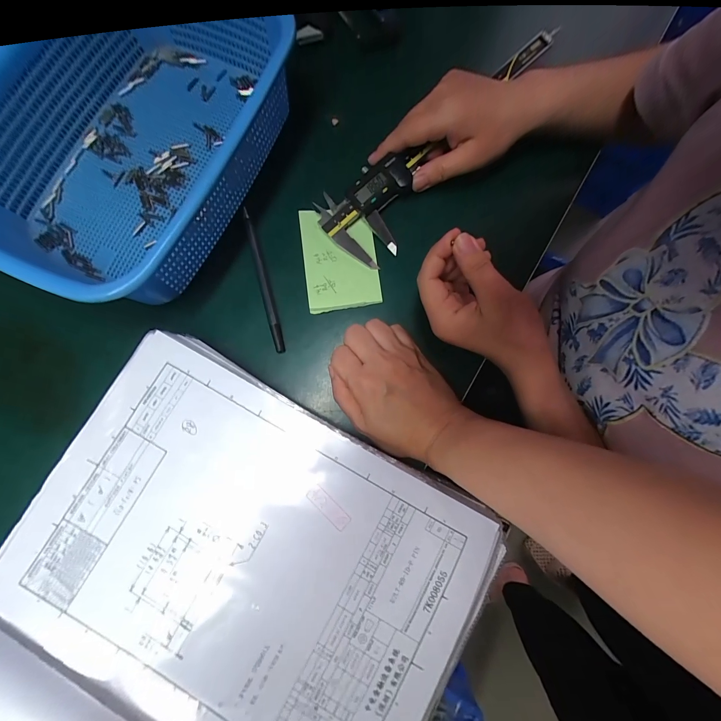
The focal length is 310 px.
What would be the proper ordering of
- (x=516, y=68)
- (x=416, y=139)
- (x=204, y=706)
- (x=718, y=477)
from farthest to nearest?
1. (x=516, y=68)
2. (x=416, y=139)
3. (x=204, y=706)
4. (x=718, y=477)

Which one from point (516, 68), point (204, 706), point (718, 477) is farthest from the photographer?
point (516, 68)

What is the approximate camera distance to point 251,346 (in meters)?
0.28

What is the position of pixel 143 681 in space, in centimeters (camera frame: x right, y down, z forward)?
(-14.3, 21.2, 20.6)

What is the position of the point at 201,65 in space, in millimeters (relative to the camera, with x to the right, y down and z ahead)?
(-150, -278, 293)

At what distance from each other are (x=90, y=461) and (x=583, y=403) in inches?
15.16

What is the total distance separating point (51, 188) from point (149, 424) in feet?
0.79

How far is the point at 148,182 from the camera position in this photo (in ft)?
0.93

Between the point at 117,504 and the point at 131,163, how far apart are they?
0.29 metres

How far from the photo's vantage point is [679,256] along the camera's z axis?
0.19 m

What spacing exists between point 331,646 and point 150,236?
35.6 cm

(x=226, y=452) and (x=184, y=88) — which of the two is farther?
(x=184, y=88)

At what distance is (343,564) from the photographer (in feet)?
0.71

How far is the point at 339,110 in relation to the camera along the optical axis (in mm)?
288

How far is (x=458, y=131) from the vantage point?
25.2cm

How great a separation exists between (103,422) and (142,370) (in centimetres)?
4.5

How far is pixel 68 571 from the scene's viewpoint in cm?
21.6

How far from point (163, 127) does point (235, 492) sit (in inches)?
12.96

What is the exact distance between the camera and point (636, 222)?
22.1cm

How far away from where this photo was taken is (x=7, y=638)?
0.660 feet

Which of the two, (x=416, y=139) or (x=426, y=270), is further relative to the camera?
(x=416, y=139)

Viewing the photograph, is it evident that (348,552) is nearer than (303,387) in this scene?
Yes

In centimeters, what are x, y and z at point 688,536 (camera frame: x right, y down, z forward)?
(10.5, 5.6, 10.0)
